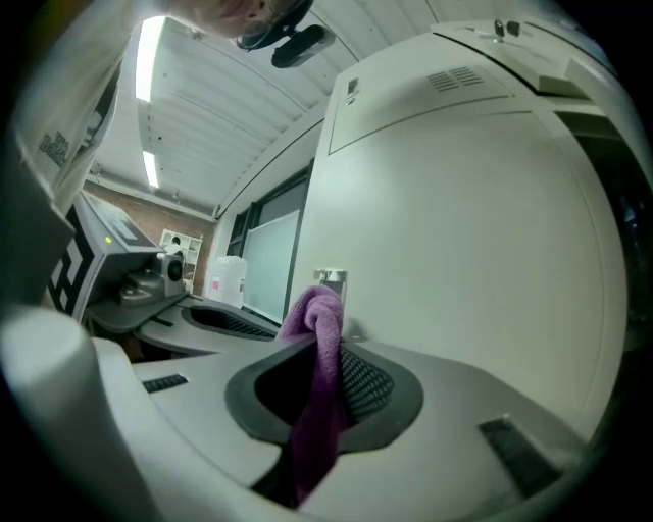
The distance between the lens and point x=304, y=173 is 1.8 m.
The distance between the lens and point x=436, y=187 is 0.1 m.
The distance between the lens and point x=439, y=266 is 0.1 m.
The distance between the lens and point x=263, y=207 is 2.6 m.
